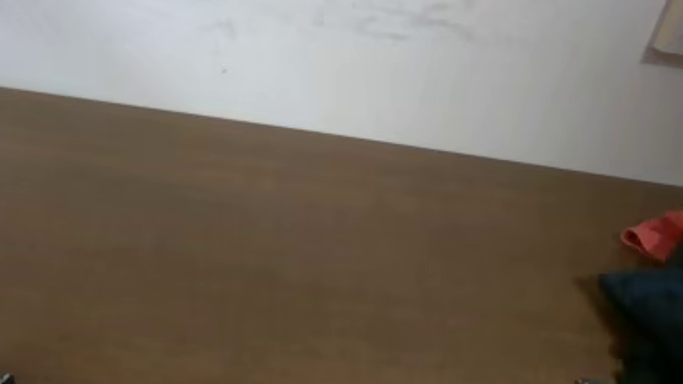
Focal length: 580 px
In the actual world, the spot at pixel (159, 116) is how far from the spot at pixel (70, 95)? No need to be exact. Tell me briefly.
Approximately 10 centimeters.

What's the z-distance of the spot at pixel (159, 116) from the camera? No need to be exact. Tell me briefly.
That's 59 centimeters.

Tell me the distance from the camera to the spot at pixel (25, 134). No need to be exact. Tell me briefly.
It's 51 centimeters away.

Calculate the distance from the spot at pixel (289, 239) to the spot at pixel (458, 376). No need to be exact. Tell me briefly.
Approximately 16 centimeters.

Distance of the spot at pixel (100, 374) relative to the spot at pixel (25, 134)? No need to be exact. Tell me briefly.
~31 centimeters

